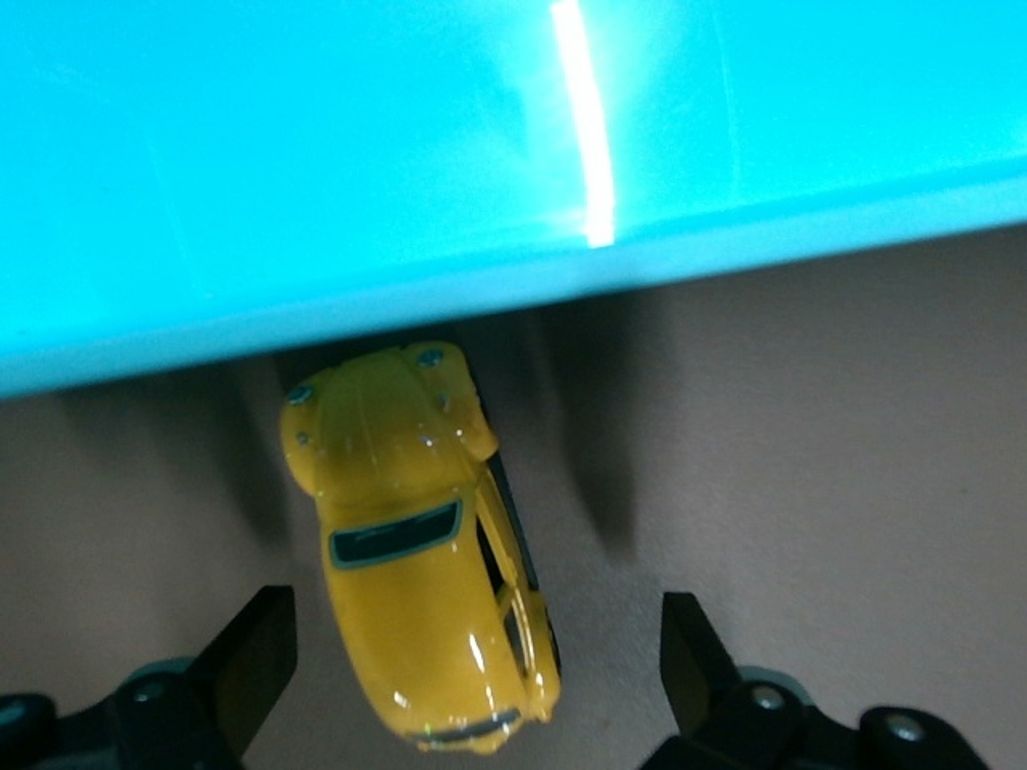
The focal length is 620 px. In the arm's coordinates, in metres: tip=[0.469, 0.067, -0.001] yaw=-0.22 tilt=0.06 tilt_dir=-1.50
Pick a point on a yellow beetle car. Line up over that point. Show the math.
Yellow beetle car: at (390, 441)
Where the gripper would land: (479, 626)
Offset right in the image ≈ -0.017 m
Offset up in the image ≈ 0.055 m
Image right, in the arm's axes = (cos(yaw), sin(yaw)) = (cos(-0.22), sin(-0.22)) = (0.976, -0.218)
Image up, in the arm's axes = (-sin(yaw), cos(yaw)) = (0.218, 0.976)
Move = offset right × image right + offset up × image up = -0.017 × (0.976, -0.218) + 0.055 × (0.218, 0.976) = (-0.005, 0.057) m
New position = tip + move = (0.469, 0.067) + (-0.005, 0.057) = (0.464, 0.124) m
Distance to move = √((-0.005)² + 0.057²) = 0.057 m
Lined up to begin with (within 0.02 m)? 0.057 ≥ 0.02, so no
